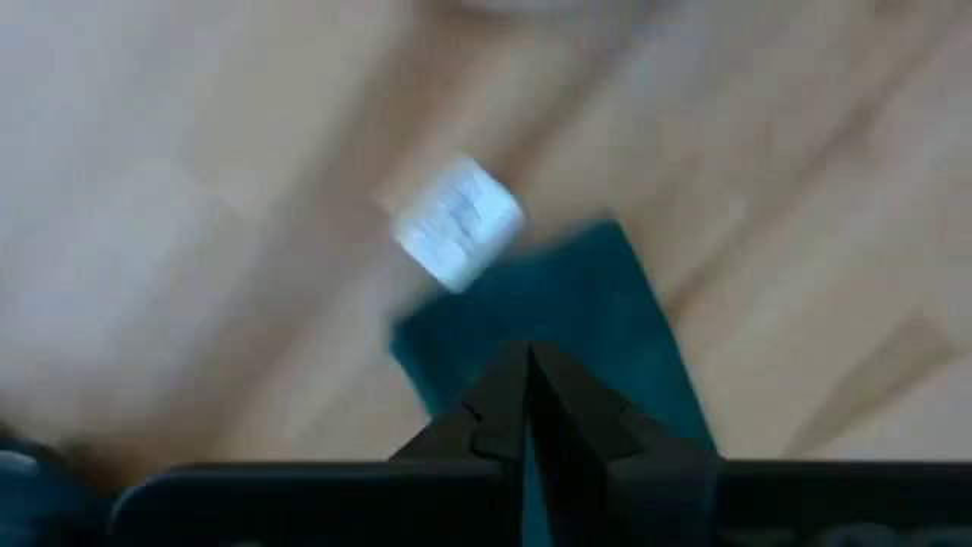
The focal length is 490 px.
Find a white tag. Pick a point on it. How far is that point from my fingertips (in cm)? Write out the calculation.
Where the fingertips would meet: at (535, 364), depth: about 11.0 cm
White tag: at (460, 225), depth: about 23.1 cm
Ahead = object depth - fingertip depth = 23.1 - 11.0 = 12.1 cm
Right of the fingertips: about -2.4 cm
Down from the fingertips: about -4.4 cm
Distance = sqrt(ahead^2 + right^2 + down^2) = sqrt(12.1^2 + (-2.4)^2 + (-4.4)^2) = 13.1 cm
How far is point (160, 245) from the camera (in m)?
0.23
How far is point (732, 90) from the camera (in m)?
0.22
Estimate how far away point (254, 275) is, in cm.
23.7
